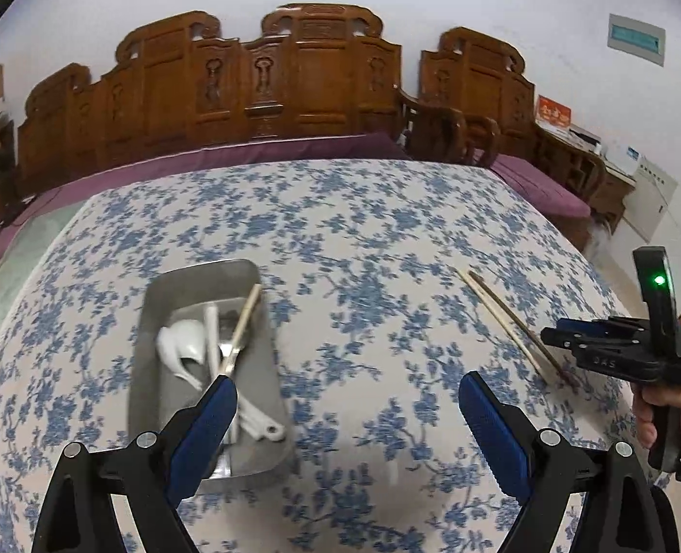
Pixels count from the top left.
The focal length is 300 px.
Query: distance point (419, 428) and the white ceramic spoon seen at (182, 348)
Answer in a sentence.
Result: The direct distance between point (419, 428) and the white ceramic spoon seen at (182, 348) works out to 8.8 inches.
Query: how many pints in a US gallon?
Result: There are 8 pints in a US gallon.
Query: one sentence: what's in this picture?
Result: A gripper's view of a table with a blue and white floral cloth, holding a metal tray of utensils and a pair of sticks, with carved wooden seating behind it.
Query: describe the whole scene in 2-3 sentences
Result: A table covered in a blue floral cloth fills most of the view, with a grey tray of spoons and other utensils on the left and two thin sticks on the right. A hand at the right edge holds a black gripper device, and another gripper's jaws show at the bottom. Carved wooden seats with purple cushions stand against a white wall at the back.
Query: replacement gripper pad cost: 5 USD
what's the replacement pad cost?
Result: 5 USD
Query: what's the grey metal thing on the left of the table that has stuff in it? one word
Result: Tray
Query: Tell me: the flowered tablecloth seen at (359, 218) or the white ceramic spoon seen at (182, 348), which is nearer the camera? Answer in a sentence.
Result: In the comparison between the flowered tablecloth seen at (359, 218) and the white ceramic spoon seen at (182, 348), the closer to the camera is the white ceramic spoon.
